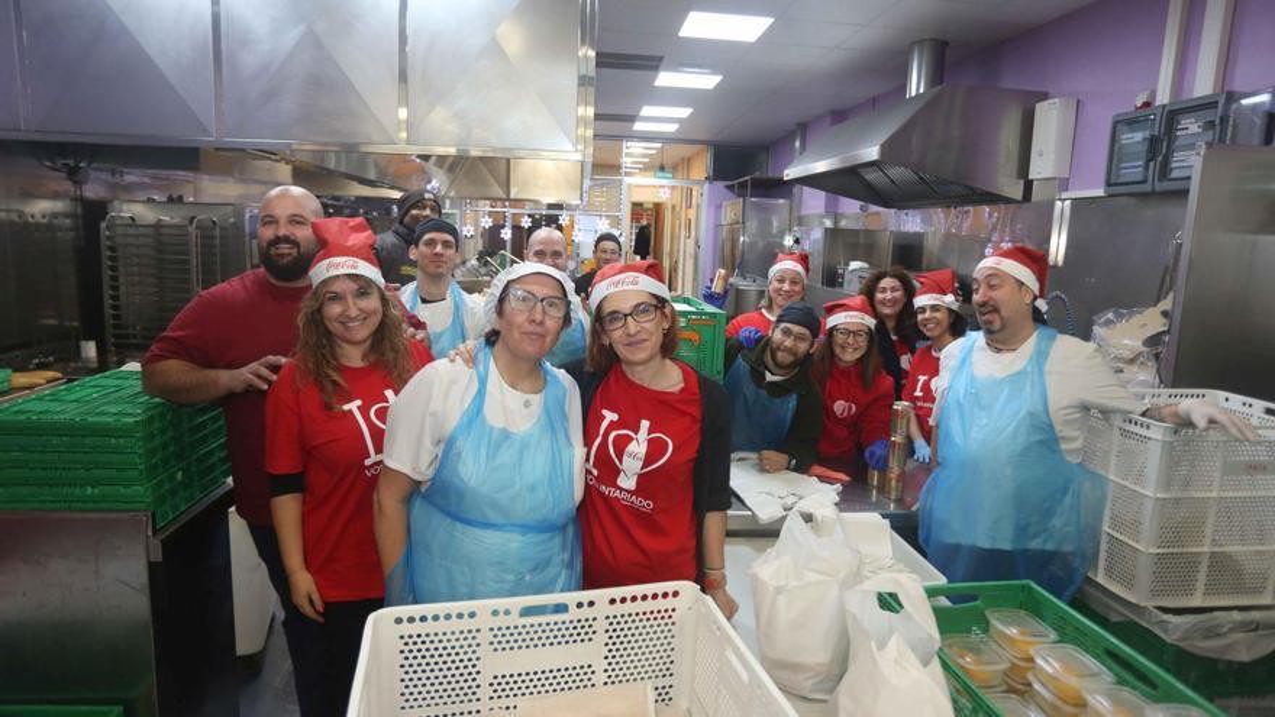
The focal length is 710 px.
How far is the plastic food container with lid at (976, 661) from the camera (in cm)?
118.5
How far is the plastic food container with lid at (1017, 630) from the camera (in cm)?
122.9
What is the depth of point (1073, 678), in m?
1.114
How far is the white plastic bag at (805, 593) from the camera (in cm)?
104.3
